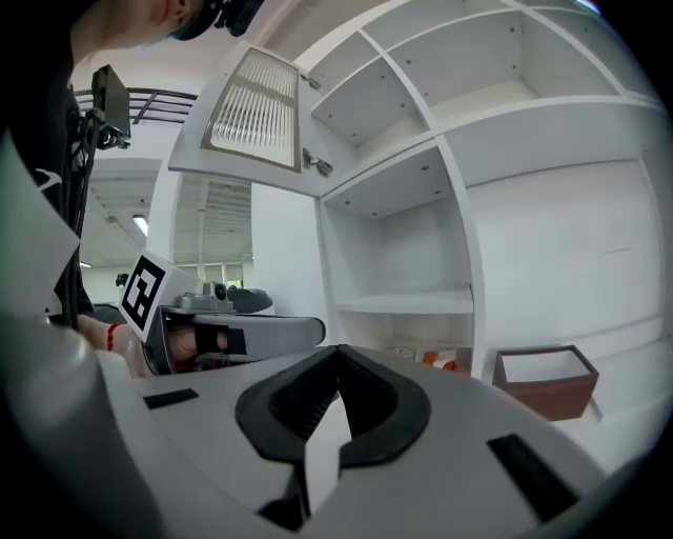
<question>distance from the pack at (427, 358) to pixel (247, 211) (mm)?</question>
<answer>3093 millimeters</answer>
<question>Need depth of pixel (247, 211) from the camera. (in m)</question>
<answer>2.495 meters</answer>
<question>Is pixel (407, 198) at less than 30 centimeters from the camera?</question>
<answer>no</answer>
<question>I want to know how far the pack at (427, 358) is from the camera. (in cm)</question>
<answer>37.2 centimeters</answer>
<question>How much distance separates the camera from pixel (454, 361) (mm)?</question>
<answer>343 millimeters</answer>
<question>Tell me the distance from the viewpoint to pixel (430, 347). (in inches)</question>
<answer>16.0 inches</answer>
